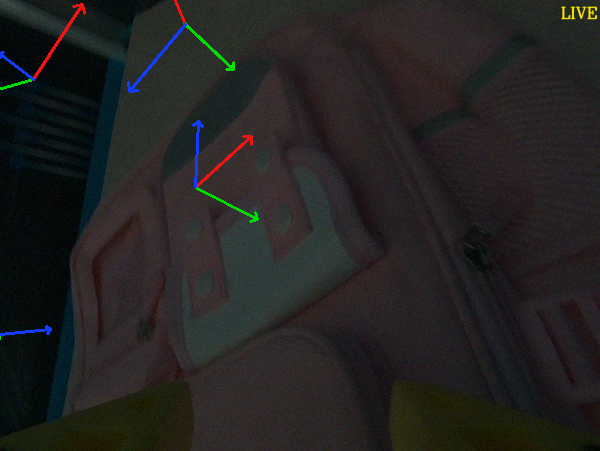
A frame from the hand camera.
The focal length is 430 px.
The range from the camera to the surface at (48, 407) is 65.2 cm.
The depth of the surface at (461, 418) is 7.1 cm.
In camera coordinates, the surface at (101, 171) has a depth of 63.7 cm.
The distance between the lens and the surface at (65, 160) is 63.5 cm.
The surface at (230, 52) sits 41.0 cm from the camera.
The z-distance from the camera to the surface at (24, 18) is 56.1 cm.
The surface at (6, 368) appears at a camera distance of 60.4 cm.
